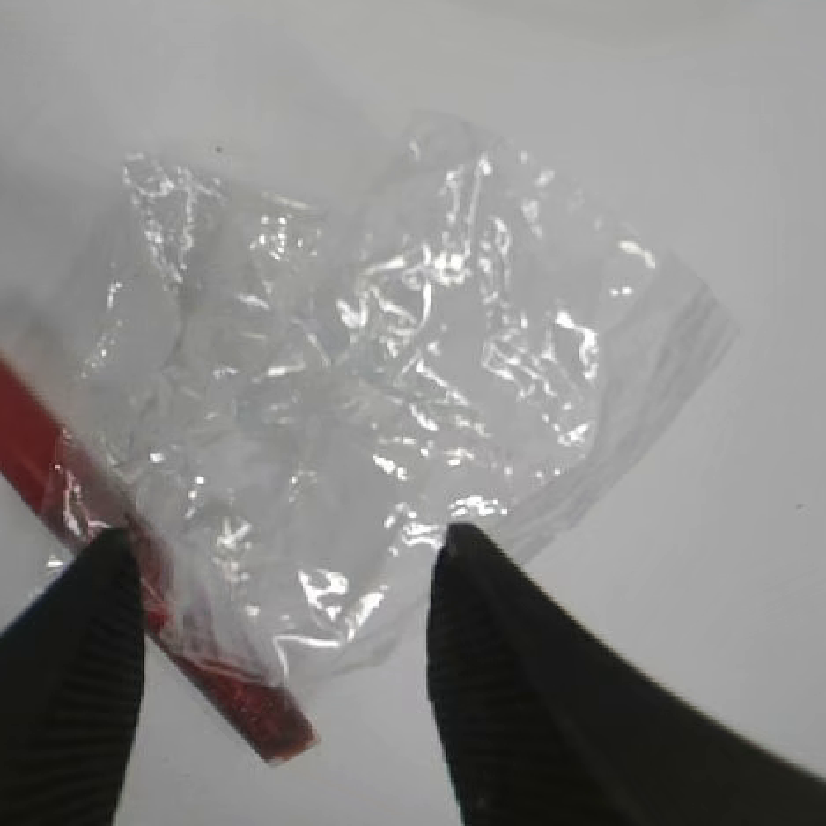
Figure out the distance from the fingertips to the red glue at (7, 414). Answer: approx. 6.3 cm
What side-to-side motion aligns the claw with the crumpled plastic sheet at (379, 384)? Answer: right: 2.3 cm
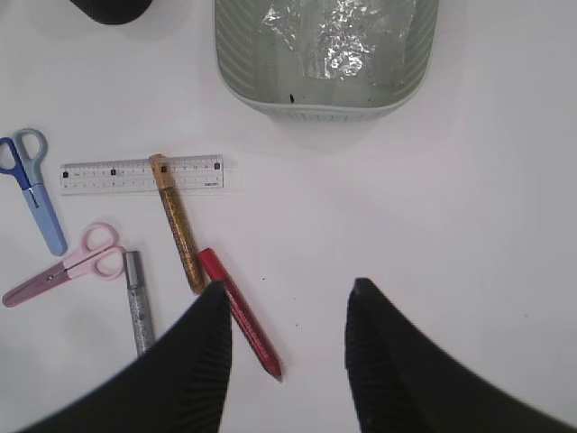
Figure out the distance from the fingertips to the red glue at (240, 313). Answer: approx. 27.9 cm
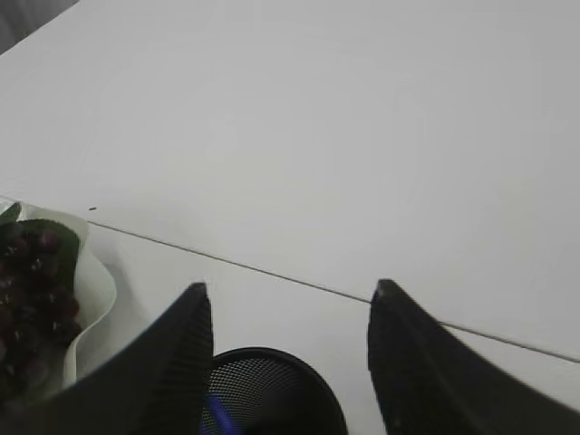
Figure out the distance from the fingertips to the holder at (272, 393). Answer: approx. 10.4 cm
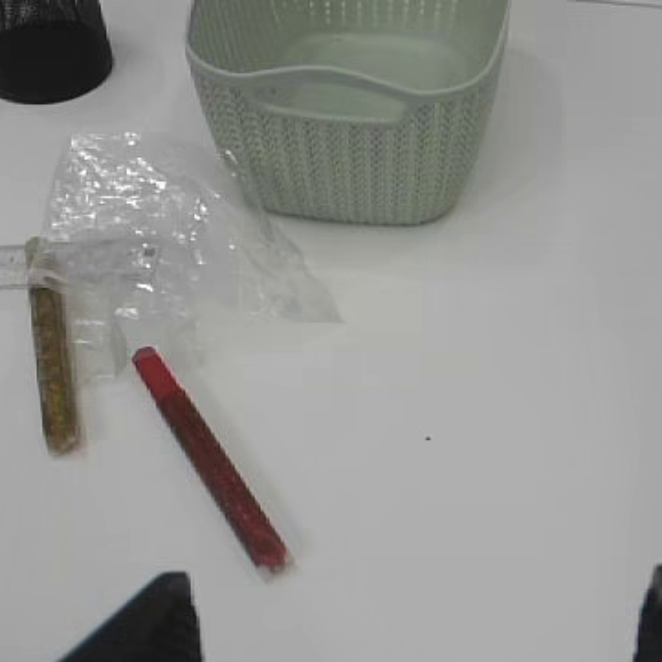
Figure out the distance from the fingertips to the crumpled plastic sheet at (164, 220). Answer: approx. 40.5 cm
